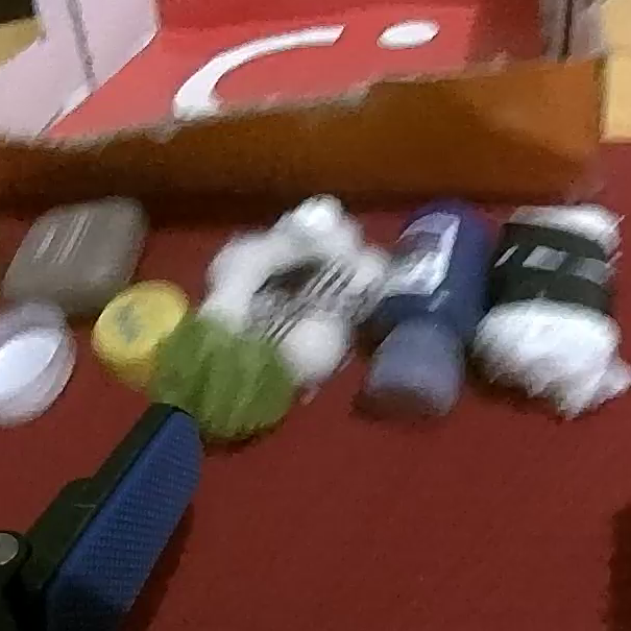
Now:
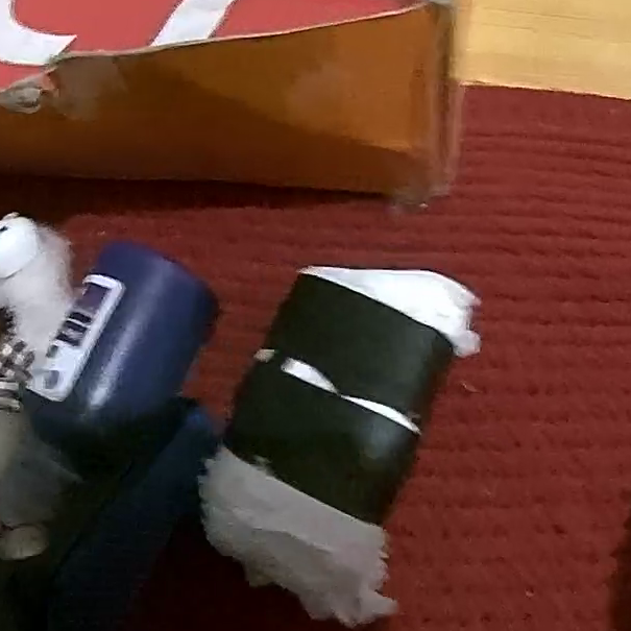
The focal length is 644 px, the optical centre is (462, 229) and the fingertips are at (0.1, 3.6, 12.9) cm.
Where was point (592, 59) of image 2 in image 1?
out of view
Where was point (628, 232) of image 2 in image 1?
out of view
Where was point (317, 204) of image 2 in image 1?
[506, 201]
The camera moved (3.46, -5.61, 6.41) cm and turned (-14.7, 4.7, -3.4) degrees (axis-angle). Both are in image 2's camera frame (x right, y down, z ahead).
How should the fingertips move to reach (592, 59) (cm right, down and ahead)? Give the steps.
Same point in image 1: out of view, so can't triangulate
Depth by eye ≈ 19.1 cm
Right of the camera ≈ 4.0 cm
Down from the camera ≈ -5.2 cm
From the fingertips = (right, down, depth) − fingertips = (4.0, -5.2, 19.1) − (0.1, 3.6, 12.9) = (3.9, -8.8, 6.2) cm
Between the fingers? no
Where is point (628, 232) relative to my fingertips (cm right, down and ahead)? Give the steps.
Same point in image 1: out of view, so can't triangulate
Depth by eye ≈ 14.1 cm
Right of the camera = (x − centre x) × depth / focal length = (628 − 462) × 14.1 / 644 = 3.6 cm
Down from the camera = (y − centre y) × depth / focal length = (232 − 229) × 14.1 / 644 = 0.1 cm
From the fingertips = (right, down, depth) − fingertips = (3.6, 0.1, 14.1) − (0.1, 3.6, 12.9) = (3.5, -3.5, 1.2) cm
Between the fingers? no
